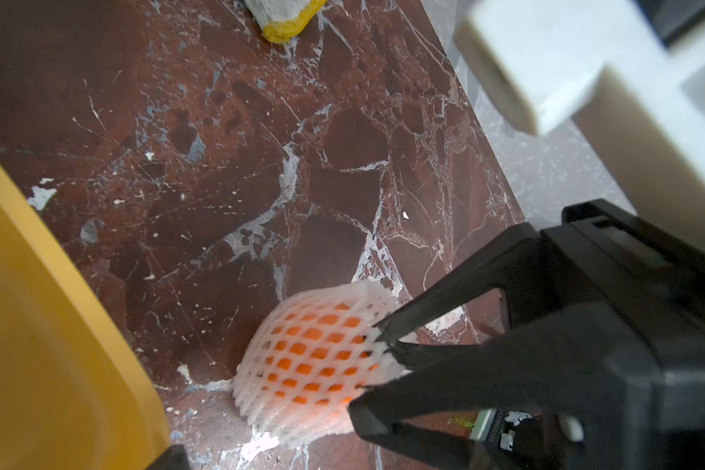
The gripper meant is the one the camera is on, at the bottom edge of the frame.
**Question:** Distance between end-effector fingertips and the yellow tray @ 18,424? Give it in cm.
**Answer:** About 12.9 centimetres.

